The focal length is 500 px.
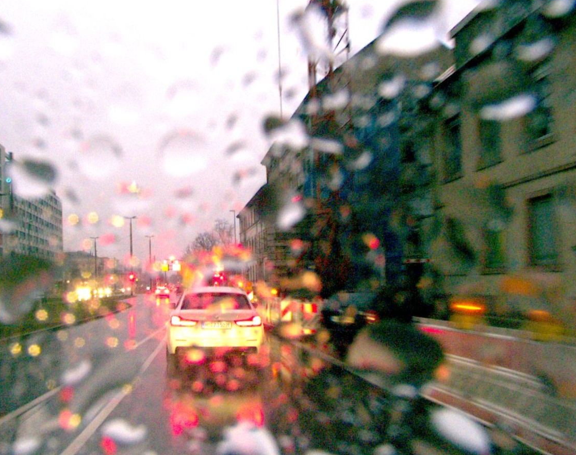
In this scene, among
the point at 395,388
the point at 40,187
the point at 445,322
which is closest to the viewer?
the point at 445,322

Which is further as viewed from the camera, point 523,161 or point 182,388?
point 523,161

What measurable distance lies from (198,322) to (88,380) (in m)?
2.00

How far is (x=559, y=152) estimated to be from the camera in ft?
51.3

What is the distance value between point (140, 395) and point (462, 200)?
1542cm

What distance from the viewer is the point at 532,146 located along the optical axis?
1657cm

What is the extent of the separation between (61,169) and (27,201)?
1.24 m

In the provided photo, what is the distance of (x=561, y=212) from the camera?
15.4 metres

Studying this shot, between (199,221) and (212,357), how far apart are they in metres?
68.9

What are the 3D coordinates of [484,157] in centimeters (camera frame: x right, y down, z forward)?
(640, -225, 1904)

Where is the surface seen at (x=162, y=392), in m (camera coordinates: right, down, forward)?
(-2.11, 2.68, 7.77)

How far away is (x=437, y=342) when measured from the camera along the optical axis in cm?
596

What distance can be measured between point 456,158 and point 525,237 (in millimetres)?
5536

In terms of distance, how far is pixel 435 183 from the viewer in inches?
864

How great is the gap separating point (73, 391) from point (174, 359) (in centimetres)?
175

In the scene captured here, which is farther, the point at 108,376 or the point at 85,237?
the point at 85,237

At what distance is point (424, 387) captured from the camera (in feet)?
21.1

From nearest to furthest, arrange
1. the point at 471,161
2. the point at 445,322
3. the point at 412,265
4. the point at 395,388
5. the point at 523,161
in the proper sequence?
1. the point at 445,322
2. the point at 395,388
3. the point at 523,161
4. the point at 471,161
5. the point at 412,265

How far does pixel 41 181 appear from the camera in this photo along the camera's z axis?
1242 cm

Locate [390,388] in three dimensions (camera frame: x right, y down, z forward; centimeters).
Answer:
(141, 233, 749)

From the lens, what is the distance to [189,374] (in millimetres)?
7862

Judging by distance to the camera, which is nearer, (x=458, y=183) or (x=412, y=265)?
(x=458, y=183)

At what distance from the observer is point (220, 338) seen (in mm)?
8131
